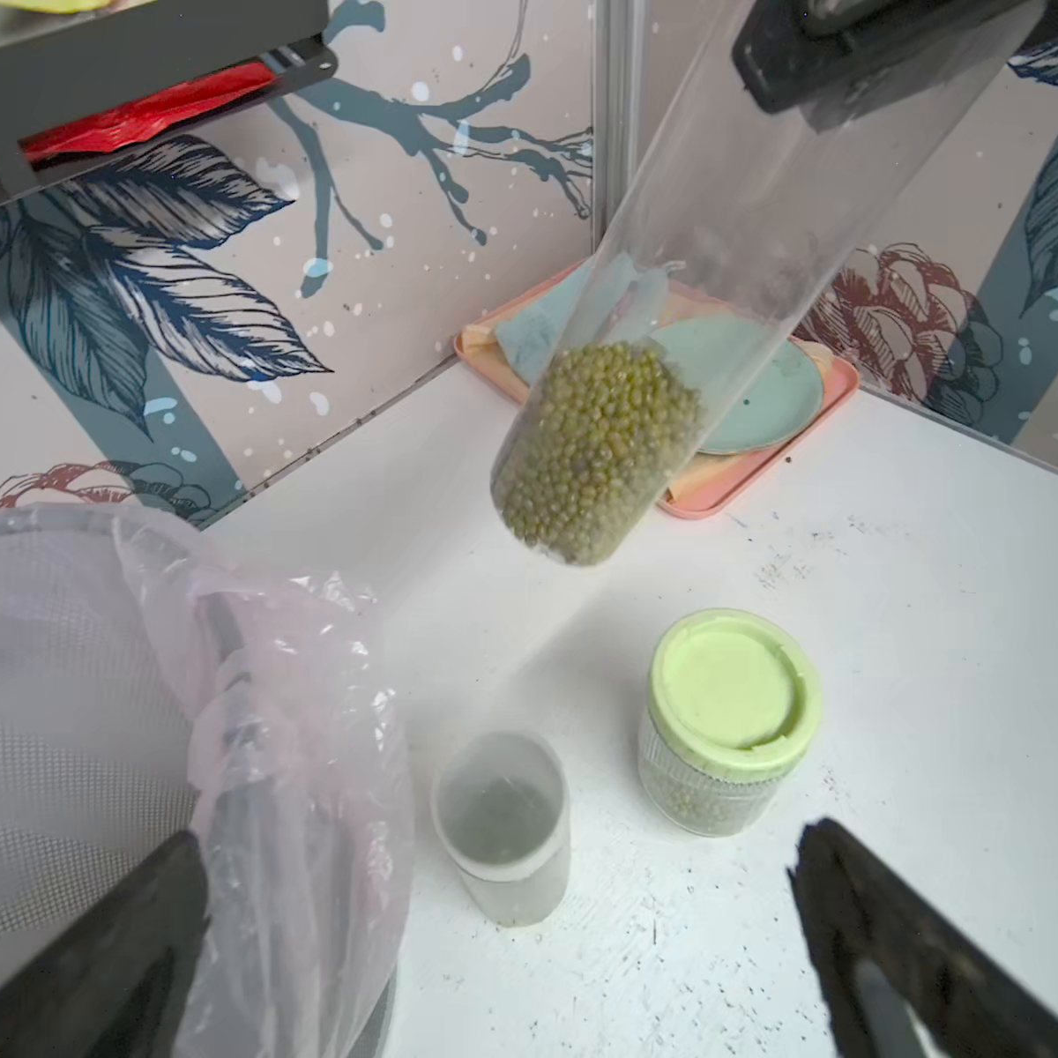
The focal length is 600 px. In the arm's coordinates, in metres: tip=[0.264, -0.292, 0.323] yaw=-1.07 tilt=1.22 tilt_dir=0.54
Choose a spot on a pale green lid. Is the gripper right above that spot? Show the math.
Pale green lid: pixel (734, 681)
Where the gripper would land: (558, 1031)
Gap right in the picture ≈ 0.102 m
Gap up in the picture ≈ 0.119 m
Picture right, in the arm's axes = (cos(yaw), sin(yaw)) = (cos(-1.07), sin(-1.07)) = (0.480, -0.877)
Picture up, in the arm's axes = (-sin(yaw), cos(yaw)) = (0.877, 0.480)
Move = gap right × picture right + gap up × picture up = 0.102 × (0.480, -0.877) + 0.119 × (0.877, 0.480) = (0.153, -0.032) m
New position = tip + move = (0.264, -0.292) + (0.153, -0.032) = (0.417, -0.324) m
Distance to move = √(0.153² + (-0.032)²) = 0.156 m
Lined up (within 0.02 m)? 0.156 ≥ 0.02, so no
